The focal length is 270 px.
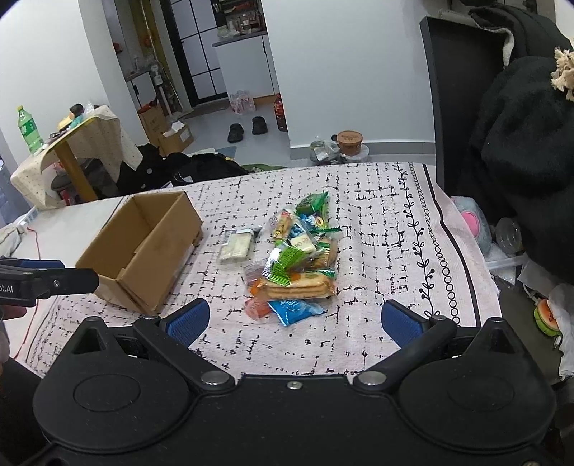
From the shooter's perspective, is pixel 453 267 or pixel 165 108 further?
pixel 165 108

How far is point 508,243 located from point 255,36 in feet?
8.401

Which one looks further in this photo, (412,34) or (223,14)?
(223,14)

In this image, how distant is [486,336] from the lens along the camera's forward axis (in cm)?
6.7

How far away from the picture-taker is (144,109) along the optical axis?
1.736 metres

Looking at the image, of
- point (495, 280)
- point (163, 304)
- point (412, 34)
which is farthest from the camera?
point (412, 34)

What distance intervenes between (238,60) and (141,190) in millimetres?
1599

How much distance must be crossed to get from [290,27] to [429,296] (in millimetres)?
1316

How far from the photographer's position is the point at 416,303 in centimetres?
30.4

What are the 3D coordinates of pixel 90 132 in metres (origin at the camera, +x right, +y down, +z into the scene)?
(-1.090, -0.561, 1.041)

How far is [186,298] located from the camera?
0.392m

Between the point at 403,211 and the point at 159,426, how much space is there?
435 mm

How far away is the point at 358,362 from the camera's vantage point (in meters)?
0.265

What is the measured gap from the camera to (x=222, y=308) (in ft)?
1.218

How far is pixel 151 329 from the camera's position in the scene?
0.076 metres

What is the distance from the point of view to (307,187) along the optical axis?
51.3cm

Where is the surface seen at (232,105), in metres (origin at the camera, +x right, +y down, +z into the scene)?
(-0.602, -1.276, 2.329)

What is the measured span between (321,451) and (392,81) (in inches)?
58.30

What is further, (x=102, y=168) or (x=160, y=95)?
(x=160, y=95)

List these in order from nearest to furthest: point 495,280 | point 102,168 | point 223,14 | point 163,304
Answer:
1. point 495,280
2. point 163,304
3. point 102,168
4. point 223,14

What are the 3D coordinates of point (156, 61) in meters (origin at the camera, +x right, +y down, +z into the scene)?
(-1.633, -2.079, 2.357)

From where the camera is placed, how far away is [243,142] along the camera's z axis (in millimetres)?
1854

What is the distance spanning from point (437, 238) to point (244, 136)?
1841 mm
